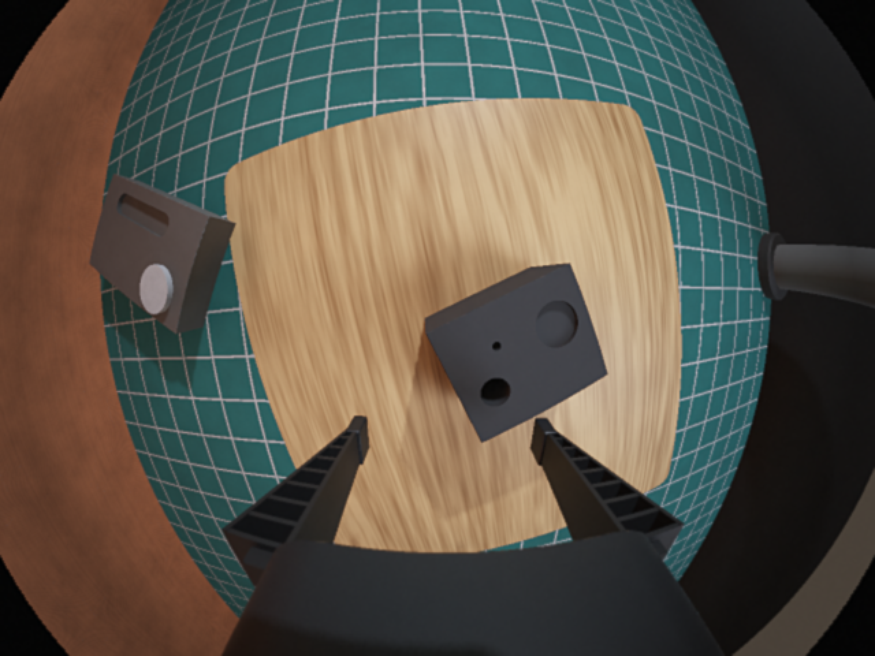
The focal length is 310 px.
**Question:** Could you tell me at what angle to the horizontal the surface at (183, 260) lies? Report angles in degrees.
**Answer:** 0

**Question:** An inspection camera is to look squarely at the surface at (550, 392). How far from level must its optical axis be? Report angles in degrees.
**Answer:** 90

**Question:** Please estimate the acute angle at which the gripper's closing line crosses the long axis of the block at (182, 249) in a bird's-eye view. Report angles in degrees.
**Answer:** 24

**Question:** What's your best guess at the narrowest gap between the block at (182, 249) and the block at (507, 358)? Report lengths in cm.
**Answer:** 17.3

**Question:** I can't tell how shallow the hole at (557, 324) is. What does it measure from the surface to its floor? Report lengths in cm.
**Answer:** 0.4

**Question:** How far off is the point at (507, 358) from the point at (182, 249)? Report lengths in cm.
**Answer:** 23.8

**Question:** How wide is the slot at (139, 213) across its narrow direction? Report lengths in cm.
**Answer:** 2.0

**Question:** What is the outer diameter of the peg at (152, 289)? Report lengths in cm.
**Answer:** 3.8

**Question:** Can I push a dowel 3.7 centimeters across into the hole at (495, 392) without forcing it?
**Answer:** No.

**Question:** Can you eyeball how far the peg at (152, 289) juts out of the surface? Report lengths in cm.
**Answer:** 0.6

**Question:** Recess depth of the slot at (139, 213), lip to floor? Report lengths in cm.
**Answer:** 0.6

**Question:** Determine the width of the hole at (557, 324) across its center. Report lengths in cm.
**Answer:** 2.6

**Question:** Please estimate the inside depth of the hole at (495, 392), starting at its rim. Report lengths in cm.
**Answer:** 2.6

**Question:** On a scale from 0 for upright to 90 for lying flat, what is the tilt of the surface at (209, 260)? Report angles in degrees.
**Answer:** 0

